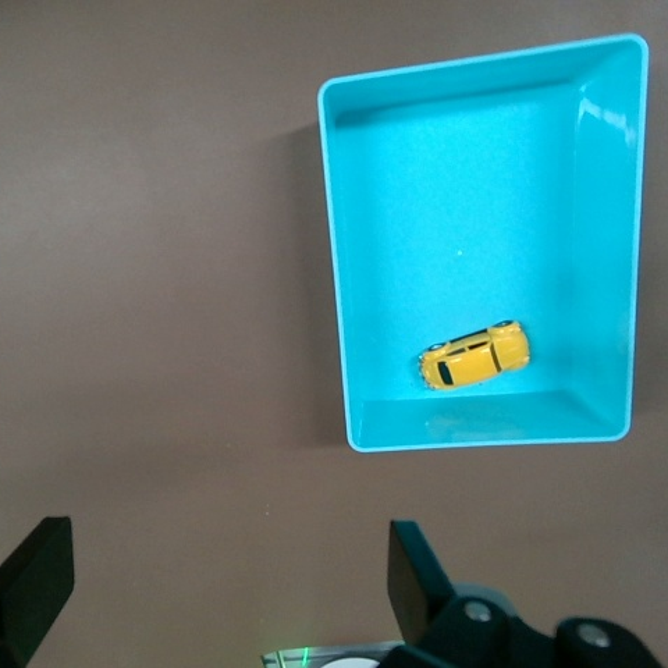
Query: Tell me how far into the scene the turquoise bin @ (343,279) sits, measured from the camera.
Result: 50cm
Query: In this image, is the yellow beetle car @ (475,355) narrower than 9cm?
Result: yes
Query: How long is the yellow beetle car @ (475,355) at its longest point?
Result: 11cm
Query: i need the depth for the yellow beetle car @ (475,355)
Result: 53cm
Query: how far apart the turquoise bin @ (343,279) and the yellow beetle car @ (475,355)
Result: 16cm
